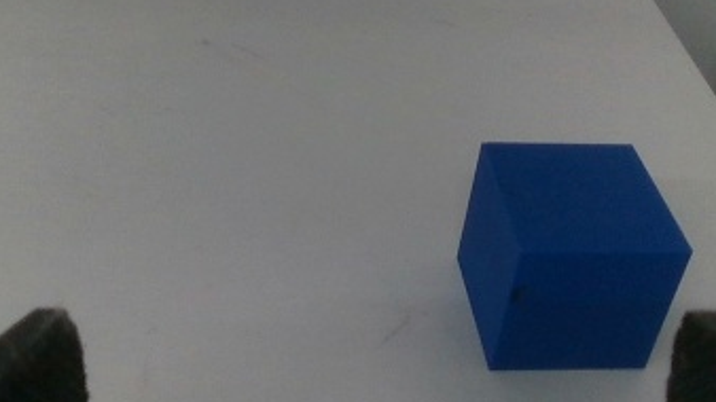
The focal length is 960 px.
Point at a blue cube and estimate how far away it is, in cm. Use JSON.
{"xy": [568, 257], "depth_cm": 27.1}
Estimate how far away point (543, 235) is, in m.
0.27
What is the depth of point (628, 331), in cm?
29.4
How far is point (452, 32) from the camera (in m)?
0.47
